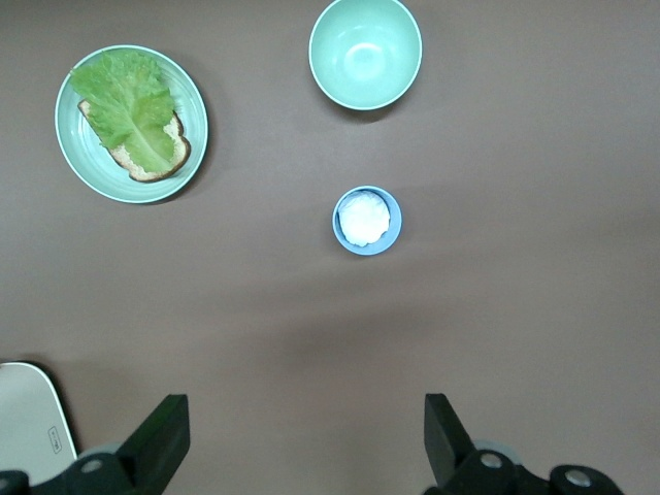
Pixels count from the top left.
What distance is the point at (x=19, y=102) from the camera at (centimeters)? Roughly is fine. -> 54 cm
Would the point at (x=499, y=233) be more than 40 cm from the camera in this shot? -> Yes
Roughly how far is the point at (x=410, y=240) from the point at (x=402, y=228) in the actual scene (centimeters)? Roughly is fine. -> 2 cm
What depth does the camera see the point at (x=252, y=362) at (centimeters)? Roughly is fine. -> 59 cm
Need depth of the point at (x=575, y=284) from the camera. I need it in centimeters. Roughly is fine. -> 57 cm
